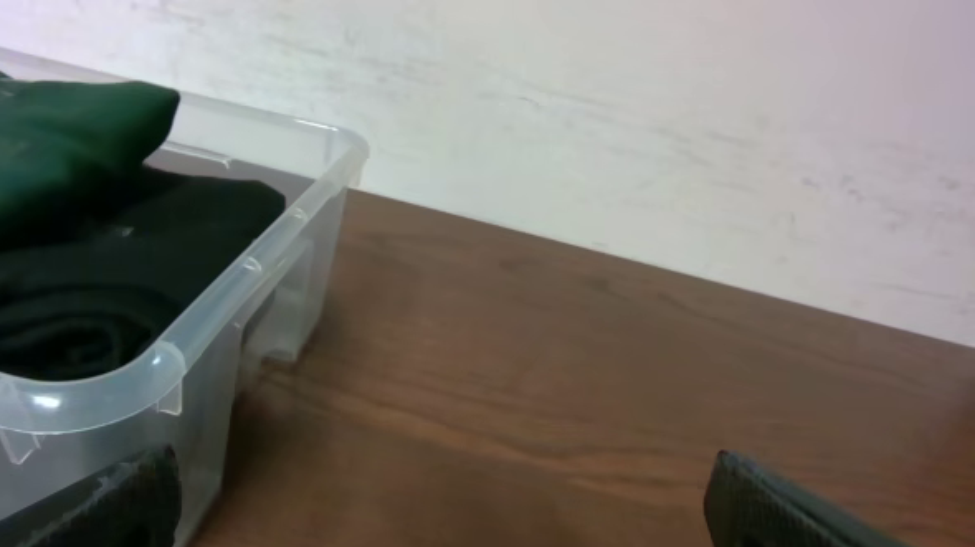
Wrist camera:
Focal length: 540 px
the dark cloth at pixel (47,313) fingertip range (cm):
15.9
